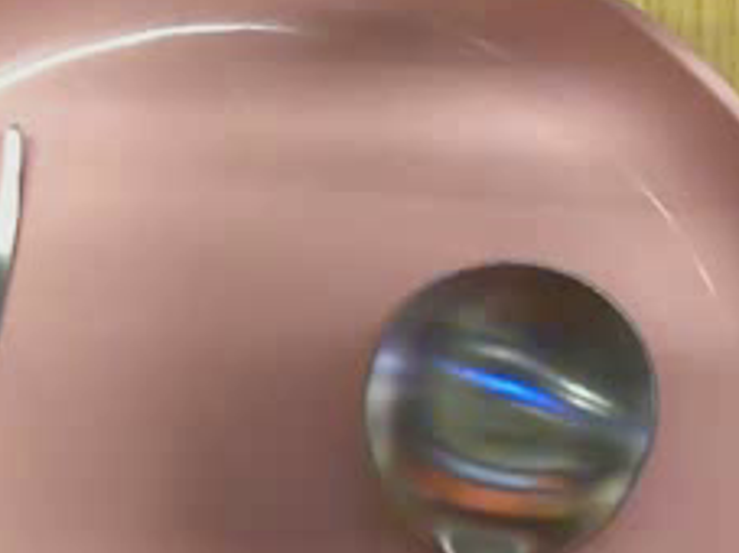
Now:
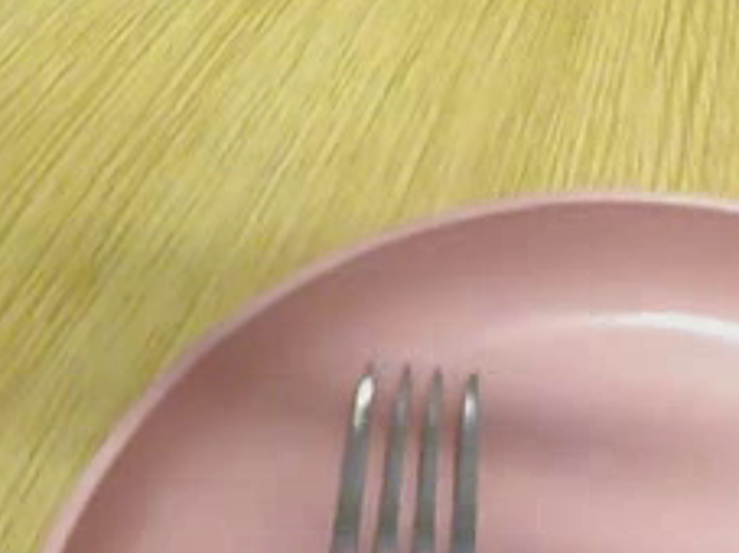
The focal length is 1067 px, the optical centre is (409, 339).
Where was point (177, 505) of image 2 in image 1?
out of view
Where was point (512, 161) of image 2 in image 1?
out of view
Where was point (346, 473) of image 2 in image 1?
out of view
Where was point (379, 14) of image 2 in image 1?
out of view
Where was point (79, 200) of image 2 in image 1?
out of view
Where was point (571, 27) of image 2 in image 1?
out of view
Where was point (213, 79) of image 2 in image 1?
out of view
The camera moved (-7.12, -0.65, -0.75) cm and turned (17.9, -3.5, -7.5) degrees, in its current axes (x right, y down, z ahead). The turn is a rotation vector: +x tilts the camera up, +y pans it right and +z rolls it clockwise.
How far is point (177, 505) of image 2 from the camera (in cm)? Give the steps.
Match in image 1: out of view, so can't triangulate
Estimated depth ≈ 17.2 cm
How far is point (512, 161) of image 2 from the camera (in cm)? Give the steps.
Match in image 1: out of view, so can't triangulate
Estimated depth ≈ 25.5 cm
